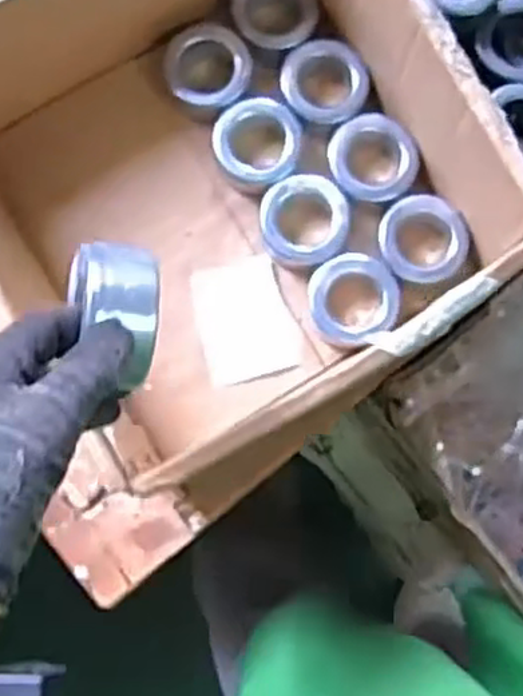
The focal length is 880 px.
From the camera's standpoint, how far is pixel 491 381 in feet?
3.201

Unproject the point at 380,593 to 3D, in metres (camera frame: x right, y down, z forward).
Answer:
(0.163, 0.332, 1.212)

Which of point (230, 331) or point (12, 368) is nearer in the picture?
point (12, 368)

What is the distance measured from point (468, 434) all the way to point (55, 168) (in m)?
0.534

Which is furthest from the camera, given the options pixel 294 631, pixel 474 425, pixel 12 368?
pixel 474 425

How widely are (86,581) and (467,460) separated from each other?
0.480 meters

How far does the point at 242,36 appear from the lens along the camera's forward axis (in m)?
0.686

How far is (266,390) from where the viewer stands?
2.276 feet

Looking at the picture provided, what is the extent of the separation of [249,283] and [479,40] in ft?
0.846

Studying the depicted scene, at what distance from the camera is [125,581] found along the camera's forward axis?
2.323ft

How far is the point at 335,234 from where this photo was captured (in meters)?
0.669

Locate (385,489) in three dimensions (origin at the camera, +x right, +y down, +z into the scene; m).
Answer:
(0.145, 0.162, 1.023)

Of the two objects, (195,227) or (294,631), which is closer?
(195,227)

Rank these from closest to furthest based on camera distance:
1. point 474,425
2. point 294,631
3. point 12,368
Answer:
point 12,368
point 294,631
point 474,425

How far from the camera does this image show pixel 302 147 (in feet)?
2.265

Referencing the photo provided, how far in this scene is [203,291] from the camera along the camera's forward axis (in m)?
0.698

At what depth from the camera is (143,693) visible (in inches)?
48.44

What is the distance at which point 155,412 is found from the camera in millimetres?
690

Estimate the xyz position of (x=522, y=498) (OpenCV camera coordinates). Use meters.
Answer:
(0.288, 0.165, 0.965)

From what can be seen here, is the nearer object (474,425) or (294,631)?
(294,631)

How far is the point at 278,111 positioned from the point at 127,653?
2.776 feet

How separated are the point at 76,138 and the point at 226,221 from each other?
0.138 meters

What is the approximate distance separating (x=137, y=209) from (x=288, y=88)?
15.5cm
